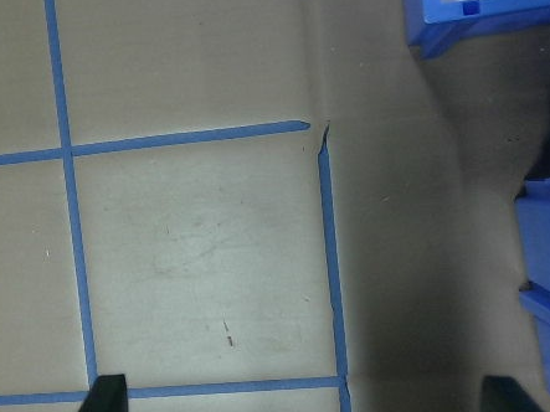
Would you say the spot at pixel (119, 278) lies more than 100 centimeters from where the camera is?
No.
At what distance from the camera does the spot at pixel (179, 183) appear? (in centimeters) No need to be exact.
Around 53 centimeters.
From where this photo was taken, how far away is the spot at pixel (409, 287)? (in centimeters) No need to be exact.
Somewhere near 52 centimeters.
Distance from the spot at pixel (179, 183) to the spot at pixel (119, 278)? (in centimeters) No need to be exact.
approx 11 centimeters
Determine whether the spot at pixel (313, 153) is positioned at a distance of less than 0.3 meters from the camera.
No.
